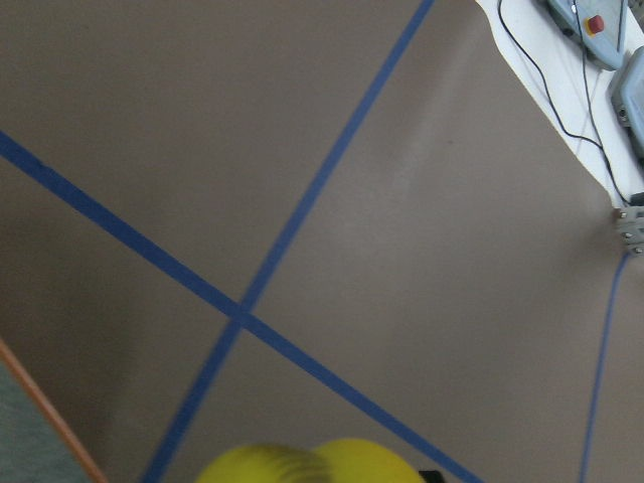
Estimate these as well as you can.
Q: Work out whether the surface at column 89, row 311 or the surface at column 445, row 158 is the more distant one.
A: the surface at column 445, row 158
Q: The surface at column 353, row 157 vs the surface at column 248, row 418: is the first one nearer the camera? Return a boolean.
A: false
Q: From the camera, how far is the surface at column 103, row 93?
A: 254 mm
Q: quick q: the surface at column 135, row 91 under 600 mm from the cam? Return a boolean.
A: true
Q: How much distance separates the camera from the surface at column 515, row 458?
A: 322 mm
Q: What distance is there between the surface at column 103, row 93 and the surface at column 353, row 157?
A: 156 mm
